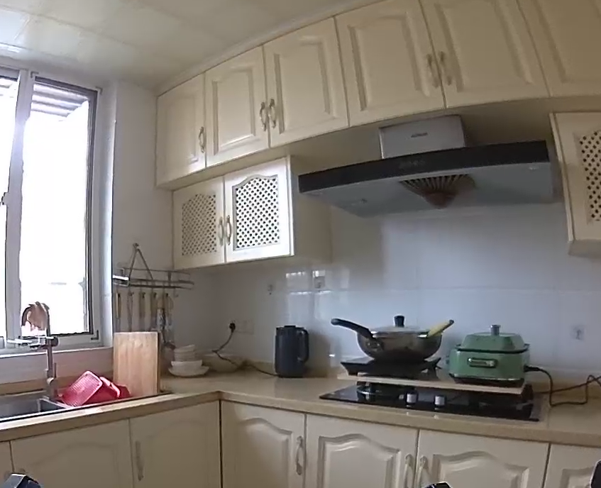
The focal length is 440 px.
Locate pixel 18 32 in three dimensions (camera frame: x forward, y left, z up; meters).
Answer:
(1.673, 1.216, 1.101)

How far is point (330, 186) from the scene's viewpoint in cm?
169.5

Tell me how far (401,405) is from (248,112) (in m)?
1.423

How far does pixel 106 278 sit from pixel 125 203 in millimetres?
398

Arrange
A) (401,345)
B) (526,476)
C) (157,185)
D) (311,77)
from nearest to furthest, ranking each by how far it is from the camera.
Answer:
(526,476) → (401,345) → (311,77) → (157,185)

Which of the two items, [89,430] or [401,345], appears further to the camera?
[401,345]

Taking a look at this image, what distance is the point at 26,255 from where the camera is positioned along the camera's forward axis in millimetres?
1792

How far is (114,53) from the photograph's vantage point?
2.049 m

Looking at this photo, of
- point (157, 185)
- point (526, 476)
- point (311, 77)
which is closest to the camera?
point (526, 476)

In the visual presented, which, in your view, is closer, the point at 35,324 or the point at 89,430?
the point at 89,430

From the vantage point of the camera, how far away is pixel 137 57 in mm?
2128

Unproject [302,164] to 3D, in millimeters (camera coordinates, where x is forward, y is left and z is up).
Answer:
(2060, -17, 364)

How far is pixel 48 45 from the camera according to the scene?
184.8 cm

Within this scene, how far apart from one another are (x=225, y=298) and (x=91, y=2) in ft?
5.616

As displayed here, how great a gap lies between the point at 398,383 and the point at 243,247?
39.04 inches

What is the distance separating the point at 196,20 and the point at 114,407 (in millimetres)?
1713

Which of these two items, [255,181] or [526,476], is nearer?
[526,476]

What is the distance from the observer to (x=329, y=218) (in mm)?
2198

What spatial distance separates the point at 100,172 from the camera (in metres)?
2.161

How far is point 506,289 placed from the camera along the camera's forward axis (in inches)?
67.81

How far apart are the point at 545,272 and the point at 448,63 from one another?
2.848 ft

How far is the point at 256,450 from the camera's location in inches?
61.65

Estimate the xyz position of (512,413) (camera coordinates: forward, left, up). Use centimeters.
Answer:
(118.8, -65.5, -45.9)
